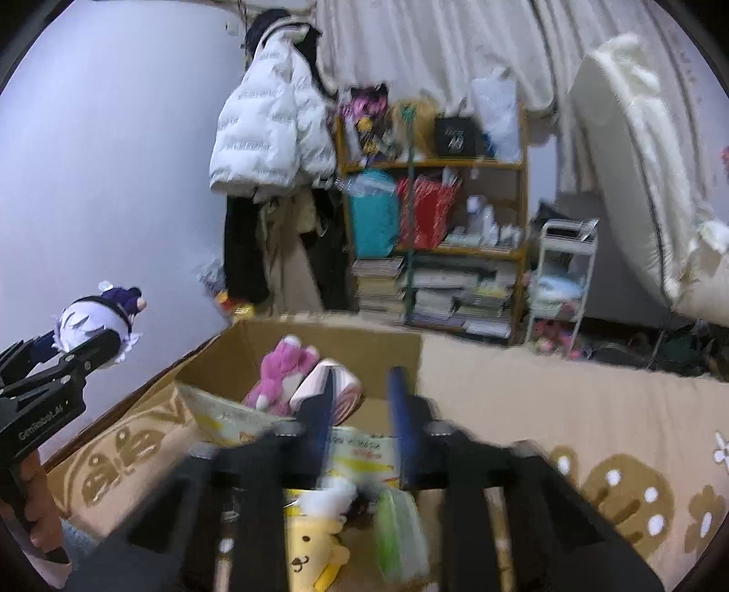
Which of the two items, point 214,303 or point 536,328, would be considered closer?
point 536,328

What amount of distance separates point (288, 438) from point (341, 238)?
47.31 inches

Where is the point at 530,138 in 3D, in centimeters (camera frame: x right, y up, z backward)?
(71.3, 69.8, -89.4)

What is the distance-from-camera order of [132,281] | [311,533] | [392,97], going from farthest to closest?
[392,97] → [132,281] → [311,533]

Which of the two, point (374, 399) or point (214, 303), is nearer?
point (374, 399)

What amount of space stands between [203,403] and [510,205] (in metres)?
1.230

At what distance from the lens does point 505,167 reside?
2.605ft

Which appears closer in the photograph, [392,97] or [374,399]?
[374,399]

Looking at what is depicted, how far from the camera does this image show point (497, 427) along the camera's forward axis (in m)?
0.299

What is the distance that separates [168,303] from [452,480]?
4.245ft

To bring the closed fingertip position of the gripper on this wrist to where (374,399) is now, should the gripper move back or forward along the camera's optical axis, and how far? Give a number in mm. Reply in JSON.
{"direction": "forward", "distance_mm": 232}

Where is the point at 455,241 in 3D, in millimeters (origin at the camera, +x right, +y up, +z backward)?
(351, 231, -1019)

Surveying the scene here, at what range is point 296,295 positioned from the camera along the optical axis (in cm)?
121.2

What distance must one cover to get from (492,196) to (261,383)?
3.821ft

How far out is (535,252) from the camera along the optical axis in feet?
2.949

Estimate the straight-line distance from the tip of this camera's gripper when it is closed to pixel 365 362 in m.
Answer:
0.213

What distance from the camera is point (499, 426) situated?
300 millimetres

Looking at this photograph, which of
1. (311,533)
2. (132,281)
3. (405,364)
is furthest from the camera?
(132,281)

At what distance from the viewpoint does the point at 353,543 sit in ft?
0.624

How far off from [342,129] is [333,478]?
1.092 m

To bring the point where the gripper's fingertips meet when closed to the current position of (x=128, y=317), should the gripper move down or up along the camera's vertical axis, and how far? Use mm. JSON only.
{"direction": "up", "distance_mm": 25}

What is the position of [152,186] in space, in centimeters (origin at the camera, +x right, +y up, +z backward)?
(-87.1, 47.6, -84.6)

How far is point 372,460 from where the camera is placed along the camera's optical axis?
204 mm

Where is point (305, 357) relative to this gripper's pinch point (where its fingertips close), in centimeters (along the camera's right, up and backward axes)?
(-7.1, -3.0, -20.1)

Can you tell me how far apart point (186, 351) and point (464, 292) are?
1268 millimetres

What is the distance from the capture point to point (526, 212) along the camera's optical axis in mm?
805

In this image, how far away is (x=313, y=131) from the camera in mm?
849
